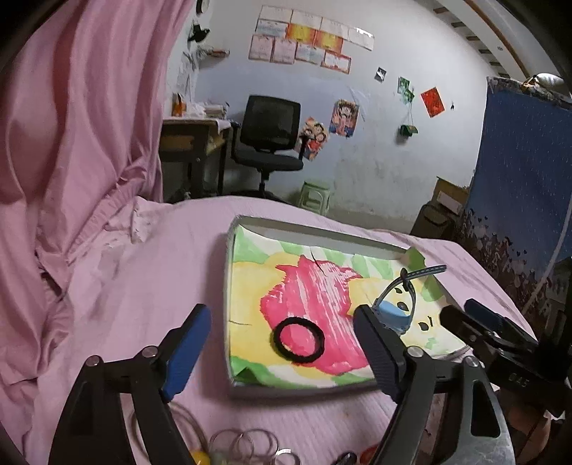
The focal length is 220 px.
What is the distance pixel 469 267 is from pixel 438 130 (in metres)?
2.428

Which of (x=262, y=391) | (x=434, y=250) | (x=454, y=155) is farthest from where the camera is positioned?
(x=454, y=155)

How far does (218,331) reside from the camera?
18.1cm

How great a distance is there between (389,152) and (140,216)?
92.18 inches

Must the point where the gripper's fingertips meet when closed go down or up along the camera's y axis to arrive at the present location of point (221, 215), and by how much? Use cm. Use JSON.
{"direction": "up", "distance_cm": 9.5}

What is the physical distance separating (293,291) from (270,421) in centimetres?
15.2

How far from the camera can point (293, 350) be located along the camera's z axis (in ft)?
0.588

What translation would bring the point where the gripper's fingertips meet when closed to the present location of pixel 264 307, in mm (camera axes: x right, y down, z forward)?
(-18, 25, 92)

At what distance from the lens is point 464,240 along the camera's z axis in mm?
1070

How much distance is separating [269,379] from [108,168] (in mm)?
695

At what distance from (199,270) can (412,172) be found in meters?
2.657

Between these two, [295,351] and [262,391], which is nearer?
[262,391]

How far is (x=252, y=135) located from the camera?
62.29 inches

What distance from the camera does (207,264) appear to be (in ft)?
0.840

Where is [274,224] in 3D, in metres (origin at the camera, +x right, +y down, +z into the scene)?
(-0.013, -0.037, 0.334)

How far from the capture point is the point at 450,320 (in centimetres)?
13.1

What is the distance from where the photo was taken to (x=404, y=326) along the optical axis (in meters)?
0.222

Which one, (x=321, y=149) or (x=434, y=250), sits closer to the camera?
(x=434, y=250)

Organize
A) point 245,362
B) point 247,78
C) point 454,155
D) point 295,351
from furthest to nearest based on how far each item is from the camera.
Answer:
1. point 454,155
2. point 247,78
3. point 295,351
4. point 245,362

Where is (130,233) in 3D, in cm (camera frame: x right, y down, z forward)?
(-39.6, -4.2, 47.3)

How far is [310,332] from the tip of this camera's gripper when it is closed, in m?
0.094

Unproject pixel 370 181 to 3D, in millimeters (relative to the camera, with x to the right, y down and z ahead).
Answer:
(946, -729, 2159)

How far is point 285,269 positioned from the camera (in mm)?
285

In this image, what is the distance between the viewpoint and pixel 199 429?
10.3 cm

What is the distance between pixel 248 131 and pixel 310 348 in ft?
5.691

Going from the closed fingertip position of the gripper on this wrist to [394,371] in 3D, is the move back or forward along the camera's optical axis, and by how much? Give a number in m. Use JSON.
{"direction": "back", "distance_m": 0.068}

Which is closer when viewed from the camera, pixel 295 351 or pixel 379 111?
pixel 295 351
